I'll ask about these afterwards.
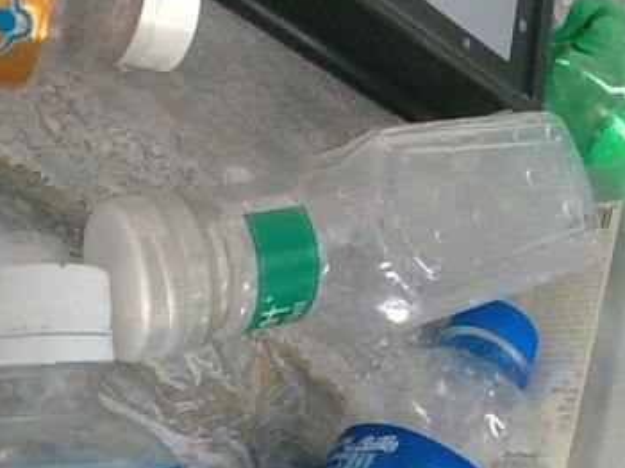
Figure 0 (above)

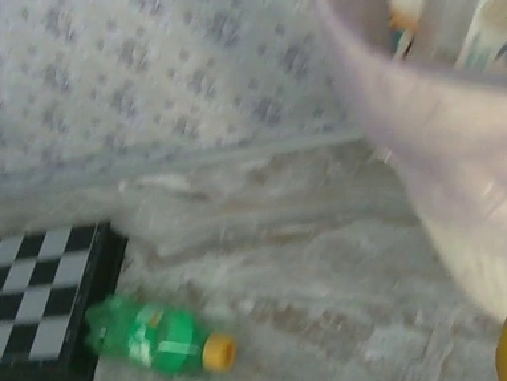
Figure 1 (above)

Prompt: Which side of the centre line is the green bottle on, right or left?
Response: Left

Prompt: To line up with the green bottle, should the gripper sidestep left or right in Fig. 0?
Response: Right

